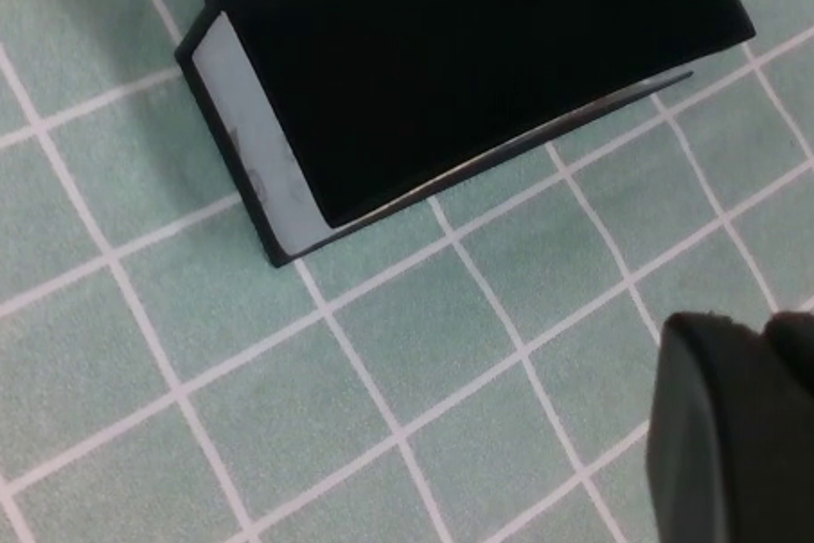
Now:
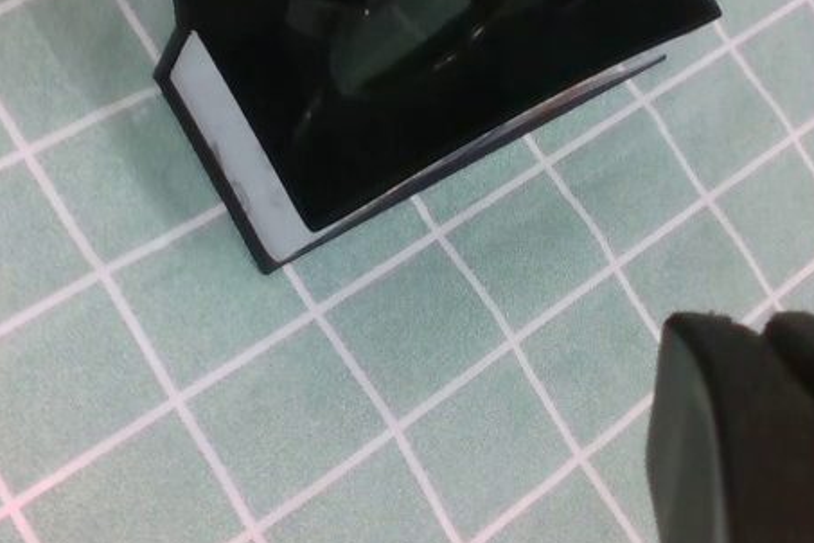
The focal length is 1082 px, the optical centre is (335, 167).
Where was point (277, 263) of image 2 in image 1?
[289, 257]
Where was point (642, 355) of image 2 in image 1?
[650, 374]
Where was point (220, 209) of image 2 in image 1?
[234, 198]
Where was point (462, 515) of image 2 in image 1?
[461, 527]
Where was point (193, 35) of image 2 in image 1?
[222, 16]
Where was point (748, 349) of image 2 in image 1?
on the gripper
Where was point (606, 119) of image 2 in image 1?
[628, 131]
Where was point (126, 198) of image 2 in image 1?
[139, 181]
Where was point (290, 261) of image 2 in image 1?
[301, 256]
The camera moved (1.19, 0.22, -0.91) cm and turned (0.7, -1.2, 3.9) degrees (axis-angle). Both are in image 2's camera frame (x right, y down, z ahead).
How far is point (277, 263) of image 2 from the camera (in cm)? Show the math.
Match in image 1: (289, 257)
Lens distortion: small
Corrected for the turn = (289, 257) rotated by (-0.7, 1.2, -3.9) degrees = (318, 272)
Parallax in x = 318 - 277 = 41 px
Pixels from centre = 318 - 335 = -17 px
Depth = (focal length * move right - pixels from centre * move ahead) / parallax = (1082 * 1.19 - (-17) * (-0.91)) / 41 = (1287.58 - 15.47) / 41 = 1272.11 / 41 = 31.0 cm
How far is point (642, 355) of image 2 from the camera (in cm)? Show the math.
Match in image 1: (650, 374)
Lens distortion: small
Corrected for the turn = (650, 374) rotated by (-0.7, 1.2, -3.9) degrees = (689, 366)
Parallax in x = 689 - 642 = 47 px
Pixels from centre = 689 - 335 = 354 px
Depth = (focal length * move right - pixels from centre * move ahead) / parallax = (1082 * 1.19 - 354 * (-0.91)) / 47 = (1287.58 - (-322.14)) / 47 = 1609.72 / 47 = 34.2 cm
